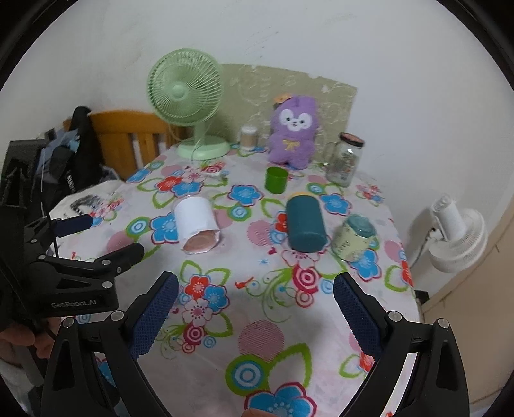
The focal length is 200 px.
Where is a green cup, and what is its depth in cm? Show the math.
Position in the image: (275, 183)
Edge pixels: (265, 178), (286, 182)
Span in the image = √((286 − 265)² + (182 − 178)²) = 21 px
True span ≈ 4.8 cm
Depth = focal length × true span / span in the image = 200 × 4.8 / 21 = 45.7 cm
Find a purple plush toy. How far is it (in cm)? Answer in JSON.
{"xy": [295, 119], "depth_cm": 49.9}
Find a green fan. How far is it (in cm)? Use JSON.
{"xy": [184, 80], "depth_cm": 35.9}
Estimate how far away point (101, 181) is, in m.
0.777
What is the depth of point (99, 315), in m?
0.195
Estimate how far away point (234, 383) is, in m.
0.171
